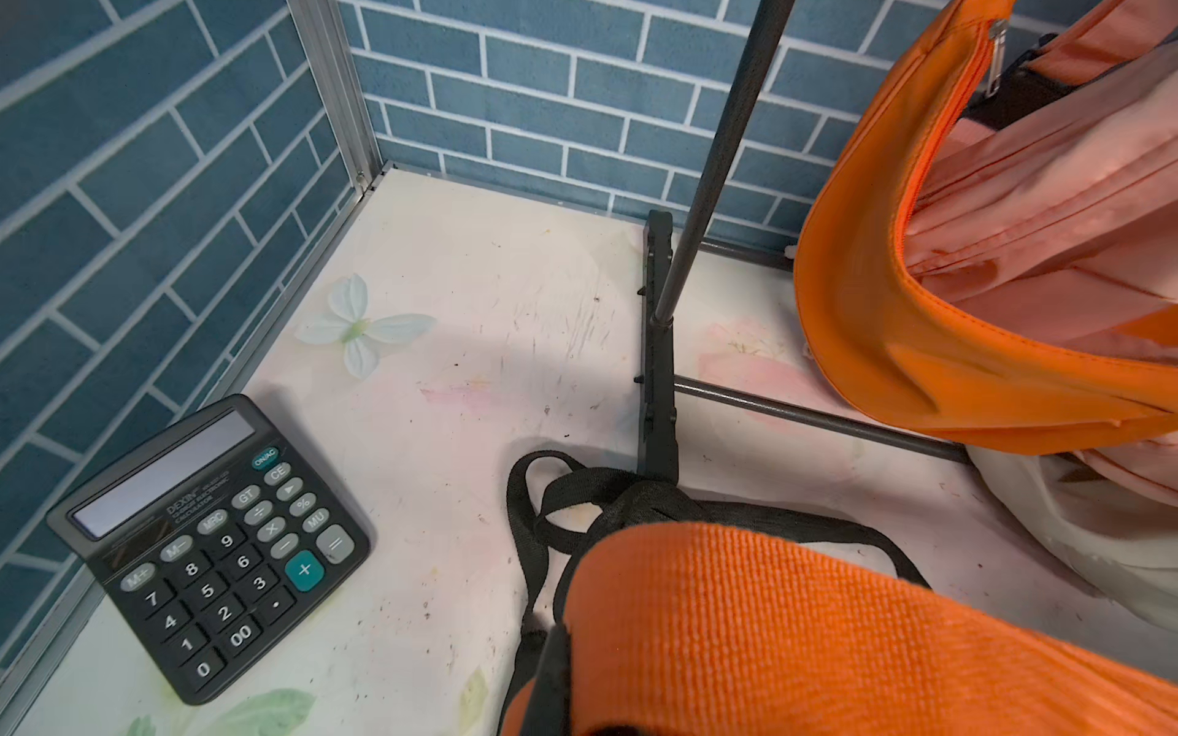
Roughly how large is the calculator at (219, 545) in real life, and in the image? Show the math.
Actual span ≈ 14.7 cm
Opposite edges: (143, 444), (286, 633)
Apparent span = √((286 − 143)² + (633 − 444)²) = 237 px
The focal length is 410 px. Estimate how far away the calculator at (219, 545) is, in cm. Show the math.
Distance from the camera = focal length × actual span / apparent span = 410 × 14.7 / 237 = 25.4 cm
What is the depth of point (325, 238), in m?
0.459
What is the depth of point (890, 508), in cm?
34.8
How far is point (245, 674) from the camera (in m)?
0.237
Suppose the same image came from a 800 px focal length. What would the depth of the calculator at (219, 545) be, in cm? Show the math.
Distance from the camera = focal length × actual span / apparent span = 800 × 14.7 / 237 = 49.6 cm
